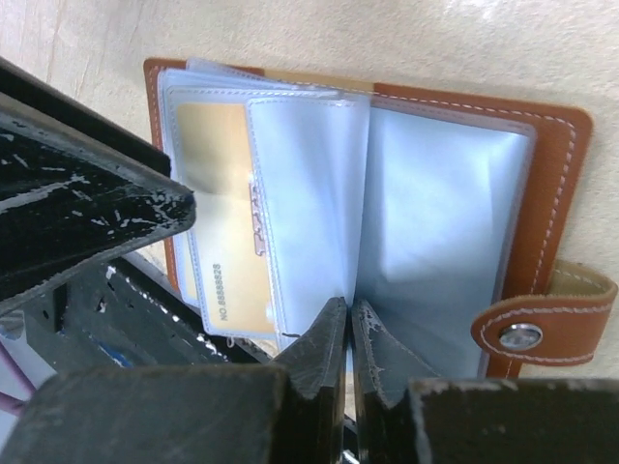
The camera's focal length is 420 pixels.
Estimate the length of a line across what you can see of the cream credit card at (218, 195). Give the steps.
Real size: about 9.0 cm
Endpoints: (208, 104), (233, 331)
Size in the image = sqrt((233 - 208)^2 + (331 - 104)^2) = 228 px
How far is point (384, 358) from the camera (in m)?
0.09
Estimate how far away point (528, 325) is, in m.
0.10
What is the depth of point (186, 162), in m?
0.15
